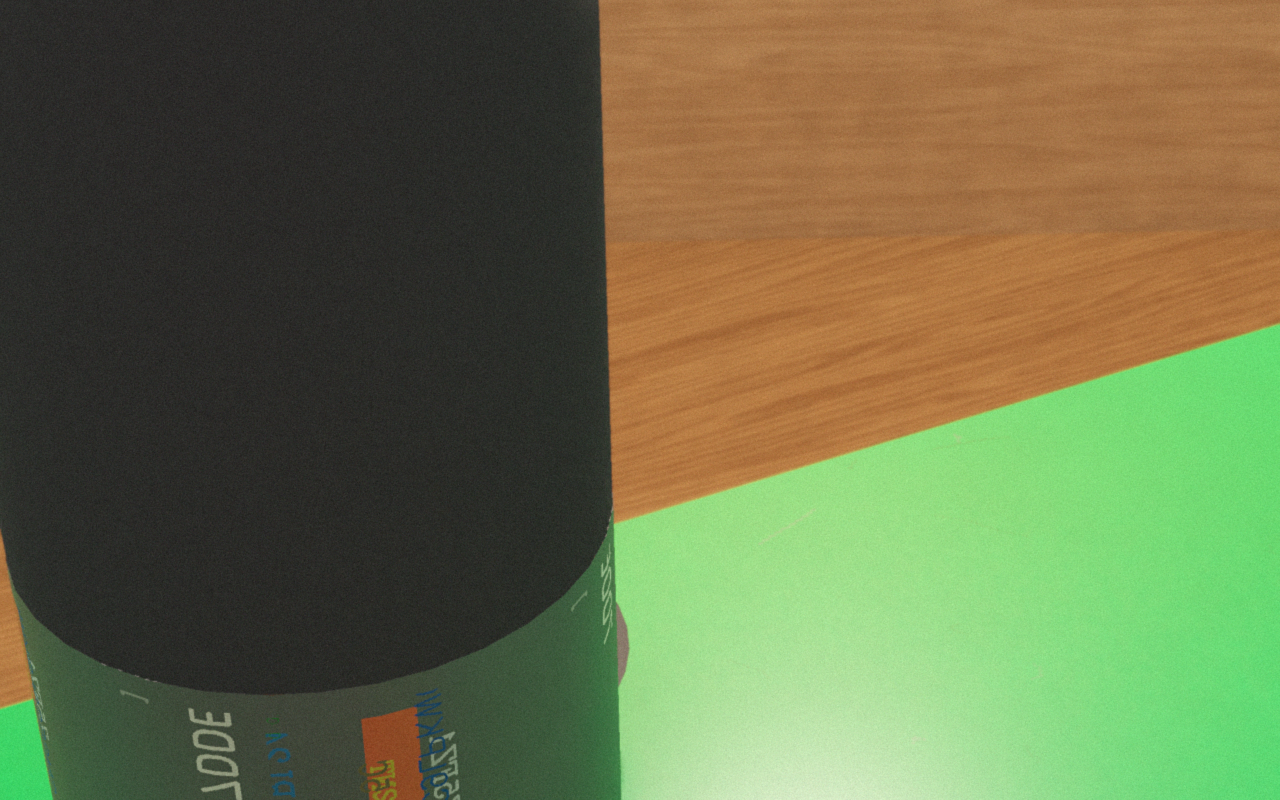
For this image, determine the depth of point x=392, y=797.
12.7 inches
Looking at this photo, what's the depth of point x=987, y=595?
22.9 inches
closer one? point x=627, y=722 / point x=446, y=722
Point x=446, y=722
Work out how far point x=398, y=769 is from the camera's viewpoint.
12.6 inches
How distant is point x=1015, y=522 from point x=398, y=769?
12.4 inches
